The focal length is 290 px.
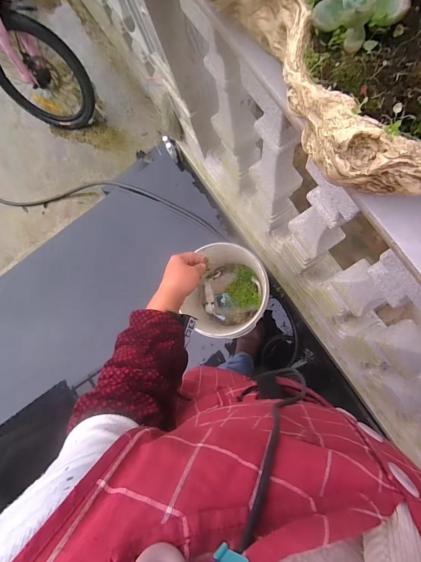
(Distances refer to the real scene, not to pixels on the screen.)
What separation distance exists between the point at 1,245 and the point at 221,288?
1.302 meters

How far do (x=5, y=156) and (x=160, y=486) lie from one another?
80.57 inches

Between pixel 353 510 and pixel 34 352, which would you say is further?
pixel 34 352

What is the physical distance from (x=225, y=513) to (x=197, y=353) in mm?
1224

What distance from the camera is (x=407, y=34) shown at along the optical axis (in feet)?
0.737

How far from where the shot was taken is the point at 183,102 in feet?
3.118

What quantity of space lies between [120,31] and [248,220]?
1.202 metres

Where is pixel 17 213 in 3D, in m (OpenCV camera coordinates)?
(-1.068, -0.367, 1.701)

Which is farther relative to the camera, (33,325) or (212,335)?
(33,325)

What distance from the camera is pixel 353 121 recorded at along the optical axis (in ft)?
0.726

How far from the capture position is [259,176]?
839 mm

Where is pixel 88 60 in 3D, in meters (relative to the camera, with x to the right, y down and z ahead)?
(-0.669, -1.211, 1.699)

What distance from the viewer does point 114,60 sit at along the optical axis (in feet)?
5.506

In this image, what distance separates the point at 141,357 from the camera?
400mm

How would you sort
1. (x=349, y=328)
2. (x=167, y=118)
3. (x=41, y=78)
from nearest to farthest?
(x=349, y=328) < (x=167, y=118) < (x=41, y=78)

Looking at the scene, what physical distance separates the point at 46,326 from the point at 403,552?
1.869 m

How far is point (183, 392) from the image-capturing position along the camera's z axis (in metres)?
0.554

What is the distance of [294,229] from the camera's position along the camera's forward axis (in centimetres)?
84.0

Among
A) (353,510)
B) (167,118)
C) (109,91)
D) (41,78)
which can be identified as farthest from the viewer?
(109,91)

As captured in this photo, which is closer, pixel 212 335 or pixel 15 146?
pixel 212 335

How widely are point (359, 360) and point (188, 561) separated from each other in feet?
3.669

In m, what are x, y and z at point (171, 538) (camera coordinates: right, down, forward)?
(-0.017, 0.113, 0.125)

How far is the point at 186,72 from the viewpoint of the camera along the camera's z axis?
2.801 feet
